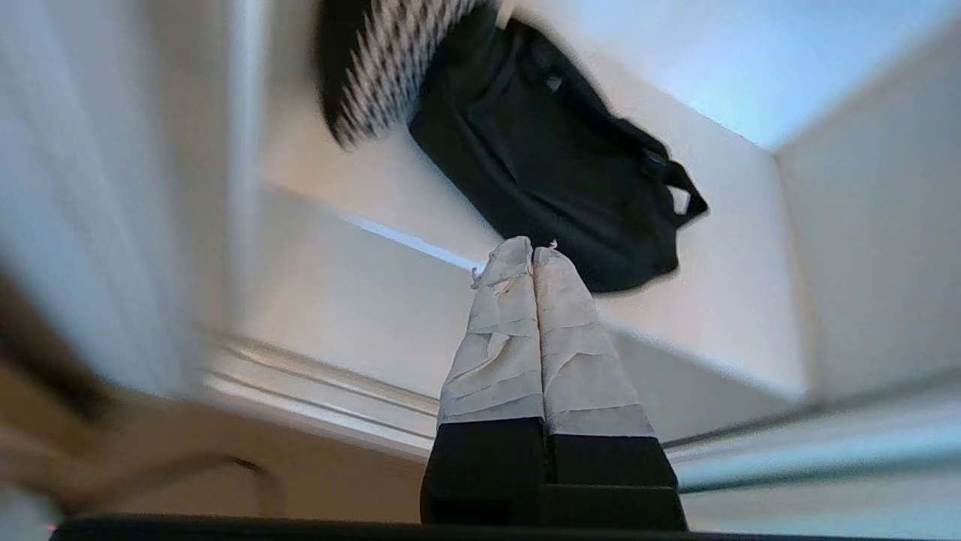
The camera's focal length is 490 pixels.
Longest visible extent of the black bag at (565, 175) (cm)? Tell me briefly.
The maximum extent of the black bag at (565, 175) is roughly 32.6 cm.
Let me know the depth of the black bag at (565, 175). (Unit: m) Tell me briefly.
The estimated depth of the black bag at (565, 175) from the camera is 0.483 m.
